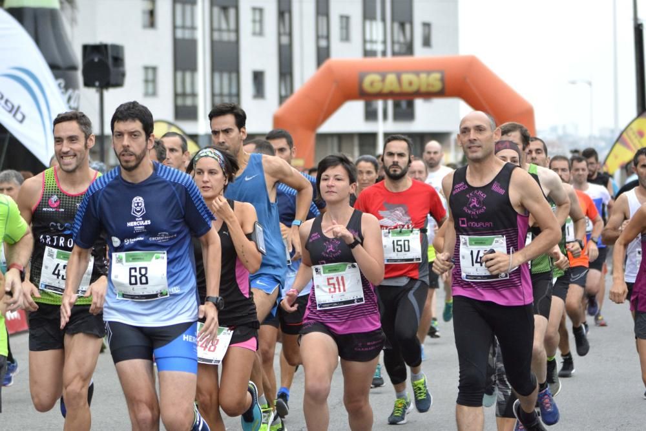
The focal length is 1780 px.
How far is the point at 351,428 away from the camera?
11128 mm

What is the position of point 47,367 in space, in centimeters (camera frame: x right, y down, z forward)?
(-169, 93, 1090)

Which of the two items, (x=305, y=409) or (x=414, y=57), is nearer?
(x=305, y=409)

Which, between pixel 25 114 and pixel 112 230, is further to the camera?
pixel 25 114

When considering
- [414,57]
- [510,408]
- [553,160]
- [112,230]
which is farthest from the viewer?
[414,57]

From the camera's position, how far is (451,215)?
11.0 meters

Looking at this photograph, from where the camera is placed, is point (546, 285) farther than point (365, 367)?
Yes

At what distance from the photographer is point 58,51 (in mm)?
33510

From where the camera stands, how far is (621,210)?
14837 millimetres

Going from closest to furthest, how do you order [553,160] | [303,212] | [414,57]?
[303,212]
[553,160]
[414,57]

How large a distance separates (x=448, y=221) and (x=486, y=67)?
29.5m

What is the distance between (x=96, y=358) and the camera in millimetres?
10758

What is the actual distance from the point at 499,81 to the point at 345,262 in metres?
29.5

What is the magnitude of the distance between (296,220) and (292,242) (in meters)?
0.18

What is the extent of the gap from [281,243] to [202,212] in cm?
358

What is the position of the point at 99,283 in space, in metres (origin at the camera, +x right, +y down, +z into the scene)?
(-1.25, 0.38, 9.90)

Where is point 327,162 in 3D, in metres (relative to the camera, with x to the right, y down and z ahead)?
(0.03, -0.34, 11.31)

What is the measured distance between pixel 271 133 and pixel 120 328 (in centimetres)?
822

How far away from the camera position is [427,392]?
1406 cm

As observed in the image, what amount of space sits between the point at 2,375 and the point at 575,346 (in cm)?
876

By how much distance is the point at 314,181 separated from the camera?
52.5 feet

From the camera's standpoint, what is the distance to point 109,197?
934cm

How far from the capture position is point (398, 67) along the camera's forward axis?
42714 millimetres
